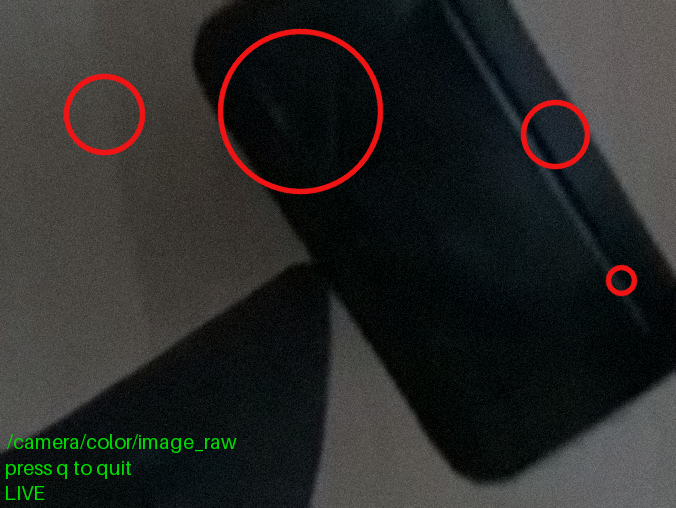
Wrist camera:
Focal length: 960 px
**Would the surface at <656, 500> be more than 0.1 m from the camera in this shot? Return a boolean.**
true

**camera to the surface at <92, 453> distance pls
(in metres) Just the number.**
0.069

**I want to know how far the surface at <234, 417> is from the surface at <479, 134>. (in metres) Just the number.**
0.035

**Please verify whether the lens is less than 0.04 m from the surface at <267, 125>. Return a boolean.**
false

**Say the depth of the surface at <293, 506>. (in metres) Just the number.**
0.095

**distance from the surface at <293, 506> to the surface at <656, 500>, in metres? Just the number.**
0.113

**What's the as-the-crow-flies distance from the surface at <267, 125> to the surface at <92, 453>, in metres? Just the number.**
0.035

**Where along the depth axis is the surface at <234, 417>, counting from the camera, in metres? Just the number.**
0.075

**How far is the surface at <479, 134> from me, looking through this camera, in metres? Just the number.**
0.090

